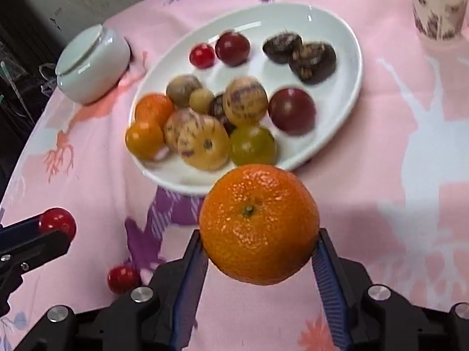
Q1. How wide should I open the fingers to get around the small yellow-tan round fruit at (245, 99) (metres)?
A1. 0.037 m

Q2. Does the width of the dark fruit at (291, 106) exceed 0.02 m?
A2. yes

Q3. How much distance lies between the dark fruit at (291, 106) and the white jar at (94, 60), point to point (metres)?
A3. 0.333 m

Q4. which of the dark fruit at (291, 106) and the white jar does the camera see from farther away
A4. the white jar

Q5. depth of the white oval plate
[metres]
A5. 0.261 m

